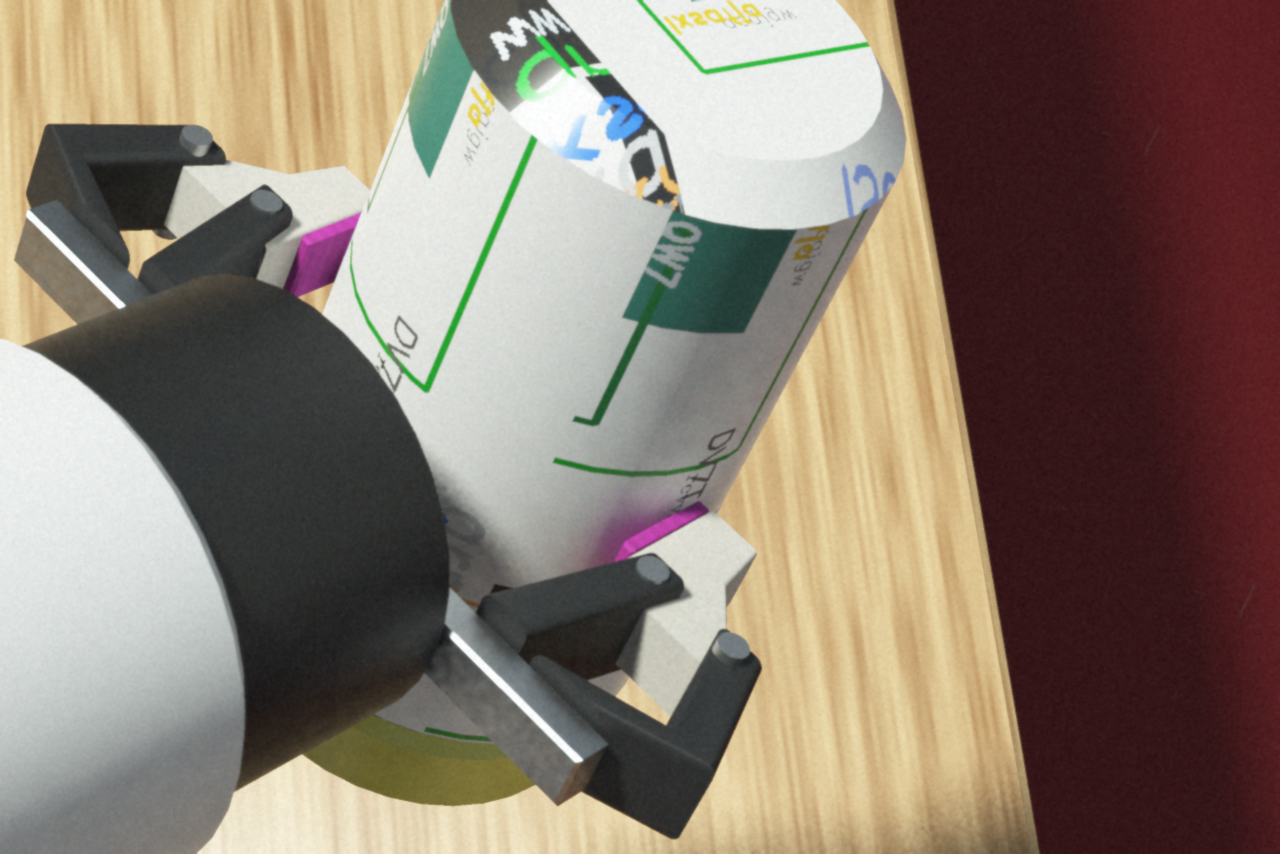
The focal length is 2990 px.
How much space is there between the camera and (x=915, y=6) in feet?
4.773

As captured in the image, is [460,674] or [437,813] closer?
[460,674]

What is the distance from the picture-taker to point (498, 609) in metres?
0.377

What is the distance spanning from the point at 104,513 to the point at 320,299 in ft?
1.192

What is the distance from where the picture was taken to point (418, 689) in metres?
0.423

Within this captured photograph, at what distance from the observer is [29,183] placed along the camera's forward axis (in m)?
0.422

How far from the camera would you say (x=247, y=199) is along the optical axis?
0.416 m

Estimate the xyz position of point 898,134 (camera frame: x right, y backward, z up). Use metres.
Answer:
(0.034, -0.391, 0.038)

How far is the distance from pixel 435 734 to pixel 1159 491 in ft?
3.136

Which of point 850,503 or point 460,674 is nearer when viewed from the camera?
point 460,674

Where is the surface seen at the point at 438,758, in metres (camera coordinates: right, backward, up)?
(-0.029, -0.436, -0.048)

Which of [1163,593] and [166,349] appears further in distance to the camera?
[1163,593]

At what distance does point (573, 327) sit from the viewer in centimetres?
37.8

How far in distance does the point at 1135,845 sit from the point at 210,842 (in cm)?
71.7

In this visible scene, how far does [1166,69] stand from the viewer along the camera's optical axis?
1.436 m

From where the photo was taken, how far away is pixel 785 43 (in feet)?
1.276

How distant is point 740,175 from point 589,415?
4.0 cm
